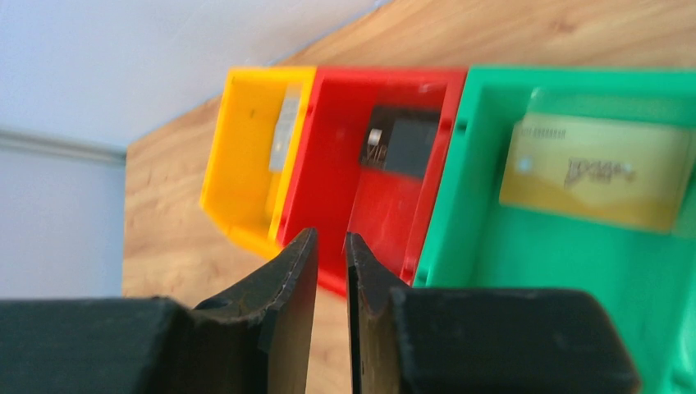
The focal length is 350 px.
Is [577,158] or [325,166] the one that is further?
[325,166]

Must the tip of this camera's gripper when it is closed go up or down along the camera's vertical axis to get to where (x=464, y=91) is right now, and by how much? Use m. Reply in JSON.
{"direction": "up", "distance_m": 0.076}

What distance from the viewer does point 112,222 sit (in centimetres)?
67.2

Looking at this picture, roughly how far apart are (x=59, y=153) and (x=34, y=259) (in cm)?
18.8

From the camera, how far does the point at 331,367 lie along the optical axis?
13.04 inches

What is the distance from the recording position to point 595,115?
19.8 centimetres

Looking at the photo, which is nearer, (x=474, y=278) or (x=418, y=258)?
(x=418, y=258)

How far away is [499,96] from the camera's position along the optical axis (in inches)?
7.87

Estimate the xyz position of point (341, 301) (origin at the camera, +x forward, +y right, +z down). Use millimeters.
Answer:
(332, -3, 101)

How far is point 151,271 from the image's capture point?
1.838ft

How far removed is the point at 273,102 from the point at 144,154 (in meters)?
0.373

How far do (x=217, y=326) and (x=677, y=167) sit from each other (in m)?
0.236

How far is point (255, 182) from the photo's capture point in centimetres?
38.3

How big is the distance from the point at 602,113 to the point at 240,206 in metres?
0.319

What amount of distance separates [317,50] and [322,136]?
0.507 feet

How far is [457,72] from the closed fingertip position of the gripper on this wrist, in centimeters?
12.6

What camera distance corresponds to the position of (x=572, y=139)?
209 millimetres

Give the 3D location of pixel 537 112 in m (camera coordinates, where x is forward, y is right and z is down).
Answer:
(0.218, 0.120, -0.052)

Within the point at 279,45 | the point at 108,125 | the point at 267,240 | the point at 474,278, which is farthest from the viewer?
the point at 108,125

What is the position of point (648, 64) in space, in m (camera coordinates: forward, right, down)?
(0.213, 0.186, -0.080)

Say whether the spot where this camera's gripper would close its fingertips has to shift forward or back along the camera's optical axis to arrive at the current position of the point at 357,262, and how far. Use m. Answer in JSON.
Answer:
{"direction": "back", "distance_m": 0.044}

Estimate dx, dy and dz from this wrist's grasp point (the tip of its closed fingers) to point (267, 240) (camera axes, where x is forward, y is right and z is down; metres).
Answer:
(0.193, -0.068, 0.027)

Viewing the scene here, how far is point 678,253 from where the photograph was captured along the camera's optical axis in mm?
171

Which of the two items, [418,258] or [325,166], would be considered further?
[325,166]

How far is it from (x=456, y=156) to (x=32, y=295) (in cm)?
70.6

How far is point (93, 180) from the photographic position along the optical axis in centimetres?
66.3

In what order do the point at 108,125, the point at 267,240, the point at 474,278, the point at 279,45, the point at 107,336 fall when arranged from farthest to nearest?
the point at 108,125 → the point at 279,45 → the point at 267,240 → the point at 474,278 → the point at 107,336
